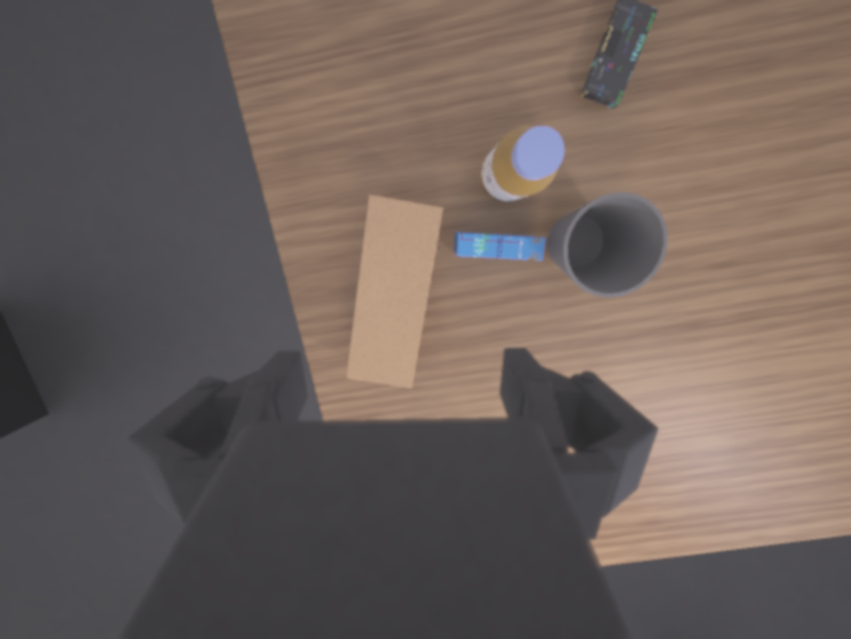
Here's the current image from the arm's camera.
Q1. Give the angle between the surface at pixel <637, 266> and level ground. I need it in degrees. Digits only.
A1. 81

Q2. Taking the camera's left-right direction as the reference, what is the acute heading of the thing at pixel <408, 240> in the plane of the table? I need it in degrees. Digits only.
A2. 80

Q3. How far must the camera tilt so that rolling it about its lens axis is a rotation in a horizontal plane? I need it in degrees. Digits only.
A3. 14

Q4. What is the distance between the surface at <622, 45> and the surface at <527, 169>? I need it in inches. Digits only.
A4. 7

